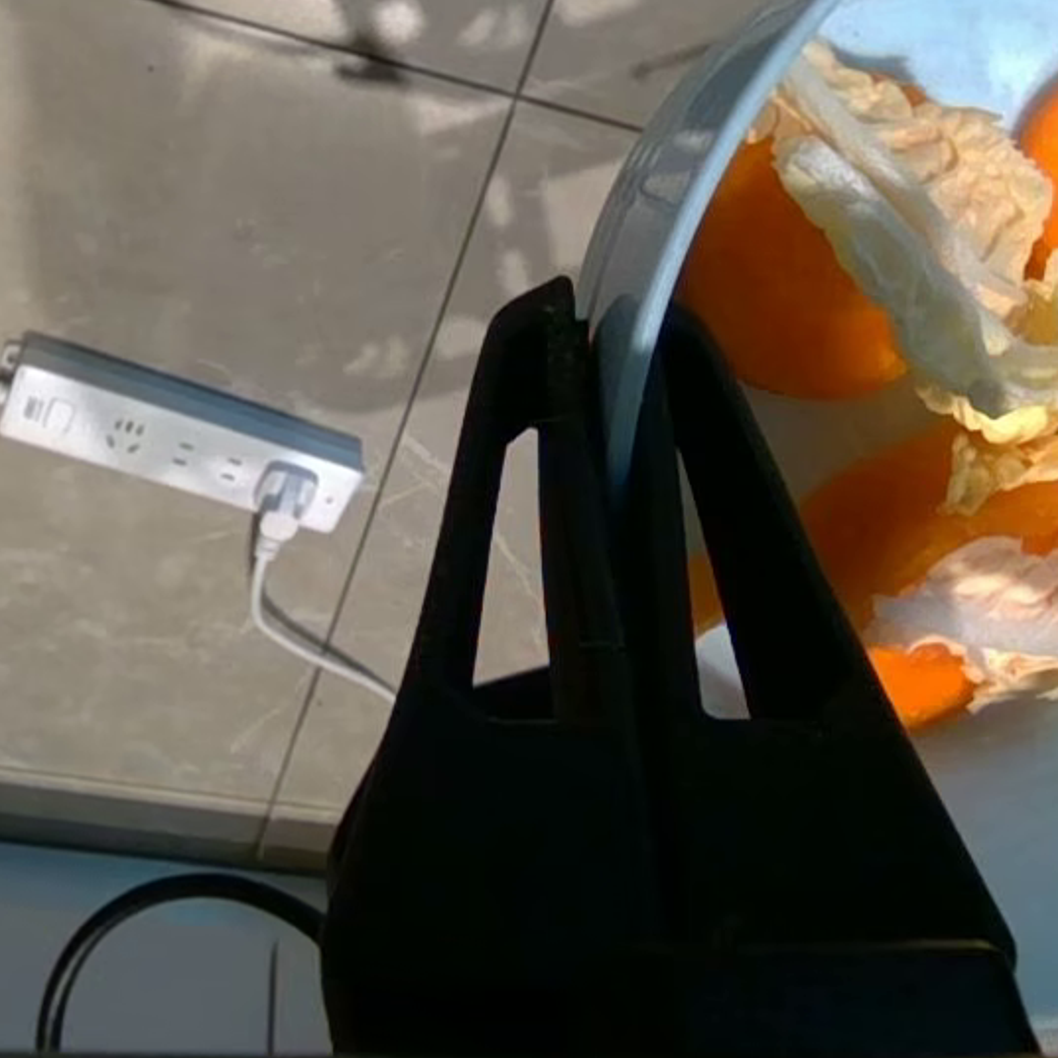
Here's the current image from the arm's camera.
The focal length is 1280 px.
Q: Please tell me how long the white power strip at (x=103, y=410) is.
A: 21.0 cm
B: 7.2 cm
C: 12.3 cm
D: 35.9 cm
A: A: 21.0 cm
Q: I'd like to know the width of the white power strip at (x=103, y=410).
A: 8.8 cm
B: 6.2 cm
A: B: 6.2 cm
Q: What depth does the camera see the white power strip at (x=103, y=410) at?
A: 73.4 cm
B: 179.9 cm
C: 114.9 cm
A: A: 73.4 cm
